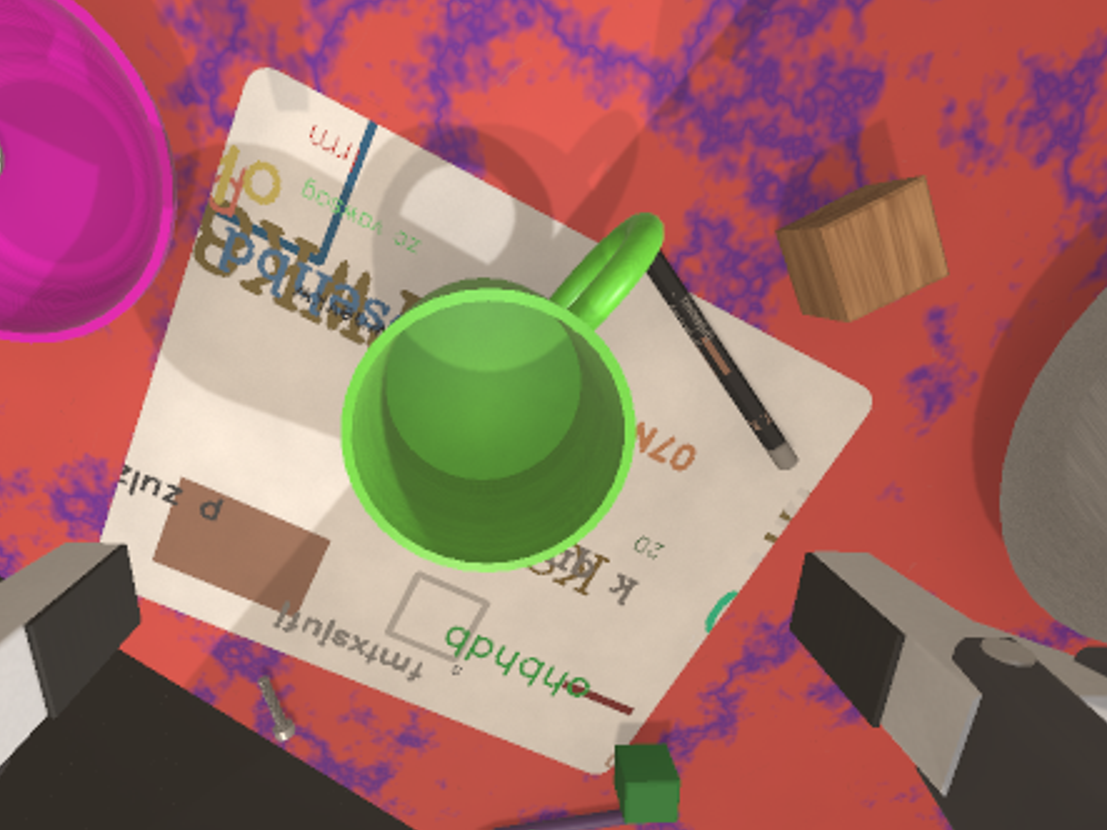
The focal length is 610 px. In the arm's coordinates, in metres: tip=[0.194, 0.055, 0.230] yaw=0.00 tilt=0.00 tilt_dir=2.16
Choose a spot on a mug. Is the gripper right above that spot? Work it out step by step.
Mug: at (498, 413)
Going straight down, the gripper lands at: (469, 390)
Gap right in the picture ≈ 0.012 m
Gap up in the picture ≈ -0.009 m
Picture right, in the arm's axes = (cos(yaw), sin(yaw)) = (cos(0.00), sin(0.00)) = (1.000, 0.000)
Picture up, in the arm's axes = (-sin(yaw), cos(yaw)) = (0.000, 1.000)
Move = gap right × picture right + gap up × picture up = 0.012 × (1.000, 0.000) + (-0.009) × (0.000, 1.000) = (0.012, -0.009) m
New position = tip + move = (0.194, 0.055) + (0.012, -0.009) = (0.206, 0.046) m
Length of the move = √(0.012² + (-0.009)²) = 0.015 m
Lined up (within 0.02 m)? 0.015 < 0.02, so yes
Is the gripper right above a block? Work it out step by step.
Block: at (645, 783)
Going straight down, the gripper lands at: (469, 390)
Gap right in the picture ≈ 0.083 m
Gap up in the picture ≈ -0.175 m
Picture right, in the arm's axes = (cos(yaw), sin(yaw)) = (cos(0.00), sin(0.00)) = (1.000, 0.000)
Picture up, in the arm's axes = (-sin(yaw), cos(yaw)) = (0.000, 1.000)
Move = gap right × picture right + gap up × picture up = 0.083 × (1.000, 0.000) + (-0.175) × (0.000, 1.000) = (0.083, -0.175) m
New position = tip + move = (0.194, 0.055) + (0.083, -0.175) = (0.277, -0.120) m
Length of the move = √(0.083² + (-0.175)²) = 0.194 m
Lined up (within 0.02 m)? 0.194 ≥ 0.02, so no
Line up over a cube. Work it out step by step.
Cube: at (865, 251)
Going straight down, the gripper lands at: (469, 390)
Gap right in the picture ≈ 0.125 m
Gap up in the picture ≈ 0.053 m
Picture right, in the arm's axes = (cos(yaw), sin(yaw)) = (cos(0.00), sin(0.00)) = (1.000, 0.000)
Picture up, in the arm's axes = (-sin(yaw), cos(yaw)) = (0.000, 1.000)
Move = gap right × picture right + gap up × picture up = 0.125 × (1.000, 0.000) + 0.053 × (0.000, 1.000) = (0.125, 0.053) m
New position = tip + move = (0.194, 0.055) + (0.125, 0.053) = (0.319, 0.108) m
Length of the move = √(0.125² + 0.053²) = 0.136 m
Lined up before the move (within 0.02 m)? 0.136 ≥ 0.02, so no
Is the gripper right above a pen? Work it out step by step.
Pen: at (553, 826)
Going straight down, the gripper lands at: (469, 390)
Gap right in the picture ≈ 0.046 m
Gap up in the picture ≈ -0.223 m
Picture right, in the arm's axes = (cos(yaw), sin(yaw)) = (cos(0.00), sin(0.00)) = (1.000, 0.000)
Picture up, in the arm's axes = (-sin(yaw), cos(yaw)) = (0.000, 1.000)
Move = gap right × picture right + gap up × picture up = 0.046 × (1.000, 0.000) + (-0.223) × (0.000, 1.000) = (0.046, -0.223) m
New position = tip + move = (0.194, 0.055) + (0.046, -0.223) = (0.240, -0.168) m
Length of the move = √(0.046² + (-0.223)²) = 0.228 m
Lined up (within 0.02 m)? 0.228 ≥ 0.02, so no
